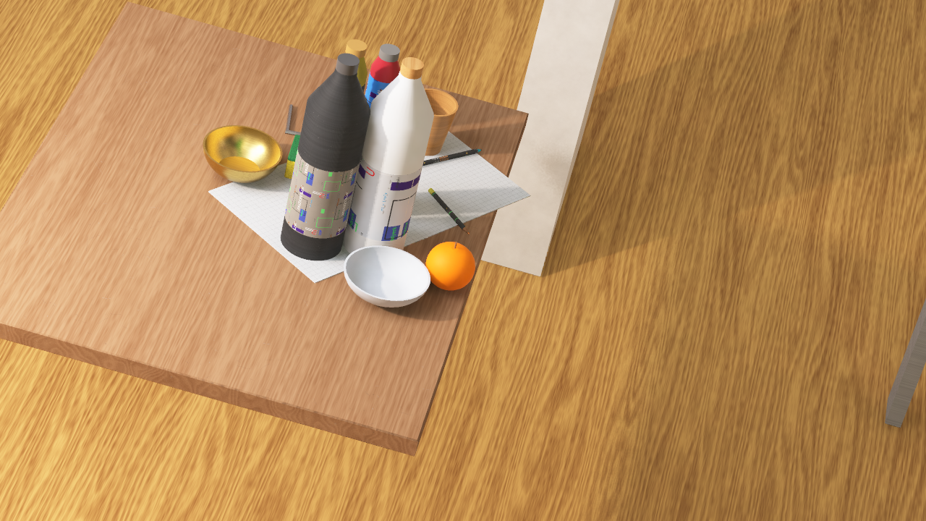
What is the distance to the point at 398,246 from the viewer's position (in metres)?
3.843

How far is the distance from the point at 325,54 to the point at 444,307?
2144 mm

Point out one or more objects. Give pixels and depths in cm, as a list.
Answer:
- bottle (391,162): 373.7 cm
- pencil (448,210): 396.6 cm

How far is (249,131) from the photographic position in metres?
3.972

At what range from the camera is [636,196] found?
5.666 metres

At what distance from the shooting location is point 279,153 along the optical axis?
3940 mm

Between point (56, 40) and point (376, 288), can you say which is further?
point (56, 40)

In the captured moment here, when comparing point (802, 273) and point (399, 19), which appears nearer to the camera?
point (802, 273)

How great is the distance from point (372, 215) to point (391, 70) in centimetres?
36.4

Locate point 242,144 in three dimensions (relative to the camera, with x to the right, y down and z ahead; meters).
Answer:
(-0.321, -0.169, 3.976)

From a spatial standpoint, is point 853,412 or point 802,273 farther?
point 802,273

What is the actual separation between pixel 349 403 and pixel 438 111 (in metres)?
0.655

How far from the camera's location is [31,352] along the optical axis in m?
4.900

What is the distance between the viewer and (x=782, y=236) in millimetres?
5656

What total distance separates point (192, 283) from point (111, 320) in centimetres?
14.7

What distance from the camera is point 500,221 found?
17.445 feet

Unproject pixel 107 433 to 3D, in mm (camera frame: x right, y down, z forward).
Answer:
(-621, 303, 4767)

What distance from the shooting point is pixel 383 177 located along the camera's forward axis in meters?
3.753
